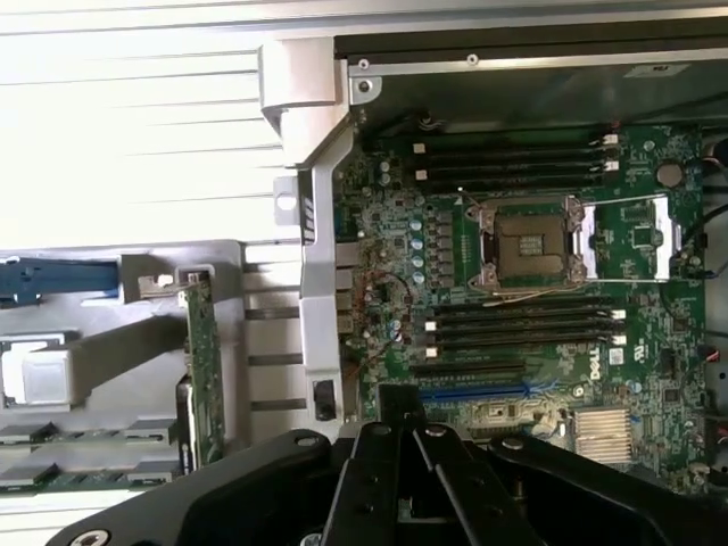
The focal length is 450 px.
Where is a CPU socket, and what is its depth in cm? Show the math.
Location: (531, 243)
Edge pixels: (481, 246), (587, 243)
Apparent size = √((587 - 481)² + (246 - 243)²) = 106 px
Physical size ≈ 8.2 cm
Distance from the camera = focal length × physical size / apparent size = 450 × 8.2 / 106 = 34.8 cm
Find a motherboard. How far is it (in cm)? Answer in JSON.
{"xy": [529, 289], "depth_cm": 35.7}
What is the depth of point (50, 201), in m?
0.379
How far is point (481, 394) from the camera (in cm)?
36.0
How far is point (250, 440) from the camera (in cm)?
38.4
